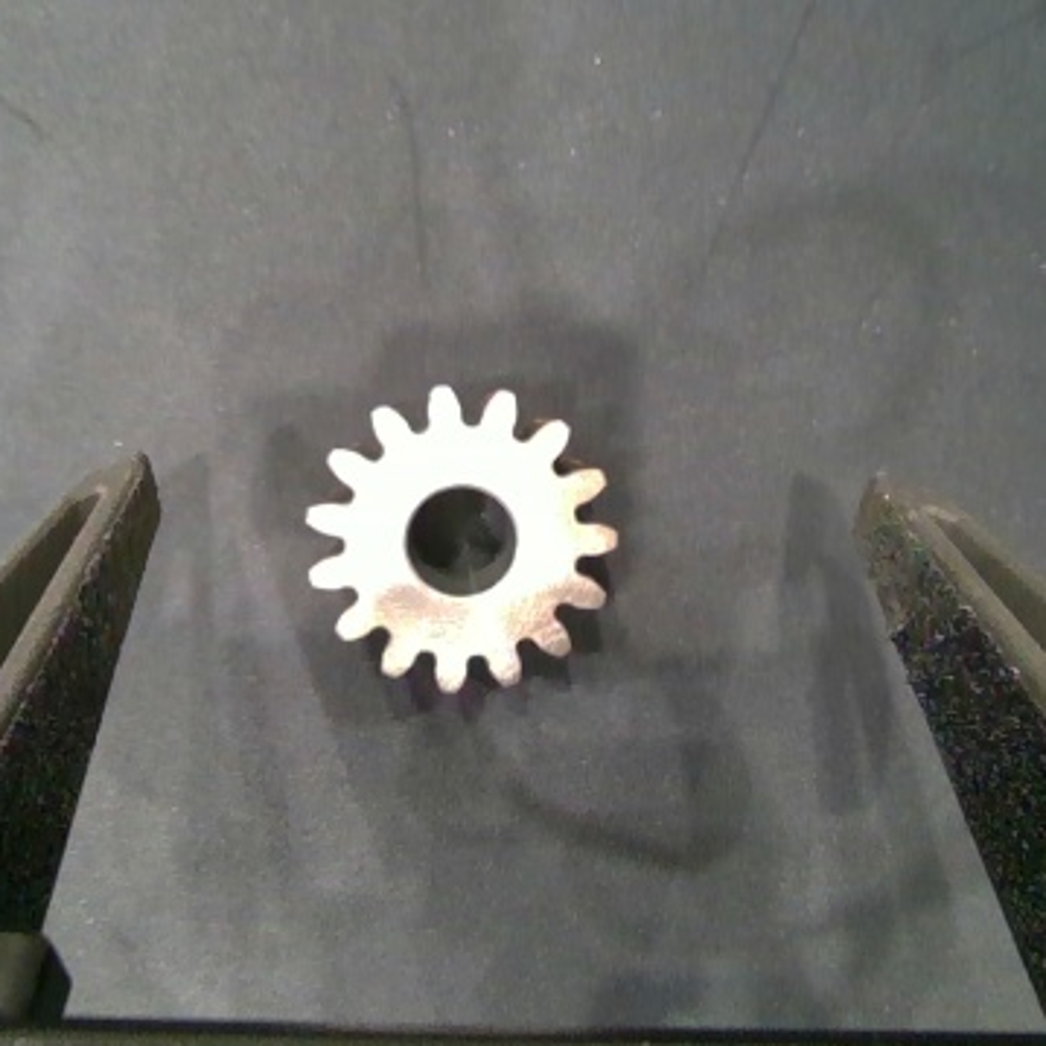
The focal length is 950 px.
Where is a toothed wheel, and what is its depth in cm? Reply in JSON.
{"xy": [458, 525], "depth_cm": 15.5}
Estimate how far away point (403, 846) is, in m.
0.164
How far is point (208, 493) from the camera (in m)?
0.156
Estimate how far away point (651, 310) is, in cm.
15.2
